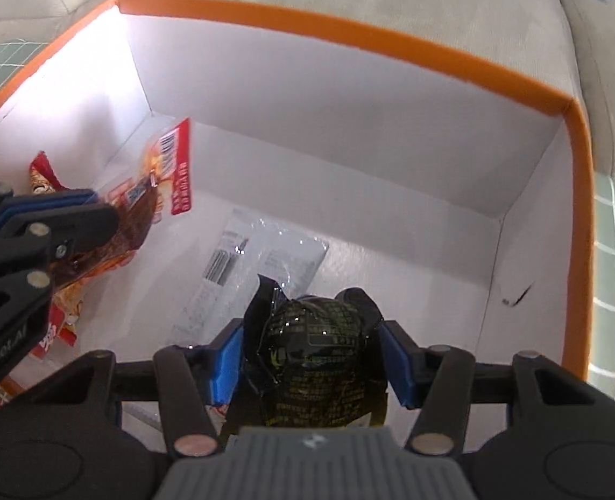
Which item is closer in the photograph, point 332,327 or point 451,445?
point 451,445

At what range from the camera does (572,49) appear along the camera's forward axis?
0.397 m

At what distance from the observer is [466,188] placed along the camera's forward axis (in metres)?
0.238

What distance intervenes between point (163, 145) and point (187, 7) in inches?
3.82

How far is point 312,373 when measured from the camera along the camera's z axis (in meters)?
0.127

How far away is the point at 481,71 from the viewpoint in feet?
0.557

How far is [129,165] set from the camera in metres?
0.275

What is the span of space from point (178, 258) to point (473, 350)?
0.182 meters

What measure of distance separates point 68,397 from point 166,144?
13.7 cm

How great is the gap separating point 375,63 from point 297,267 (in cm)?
12.0

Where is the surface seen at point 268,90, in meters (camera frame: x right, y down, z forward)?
(-0.025, -0.098, 0.236)

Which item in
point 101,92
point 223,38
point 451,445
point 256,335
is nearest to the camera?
point 451,445

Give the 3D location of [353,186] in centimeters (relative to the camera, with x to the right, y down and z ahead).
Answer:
(3.0, -4.2, 26.1)

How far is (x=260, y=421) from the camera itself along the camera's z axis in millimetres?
123

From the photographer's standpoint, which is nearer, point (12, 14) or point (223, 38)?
point (223, 38)

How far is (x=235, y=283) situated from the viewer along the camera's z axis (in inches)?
8.71

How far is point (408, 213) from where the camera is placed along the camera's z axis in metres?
0.251

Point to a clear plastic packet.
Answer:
[262, 264]

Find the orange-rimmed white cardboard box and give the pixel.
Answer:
(348,26)
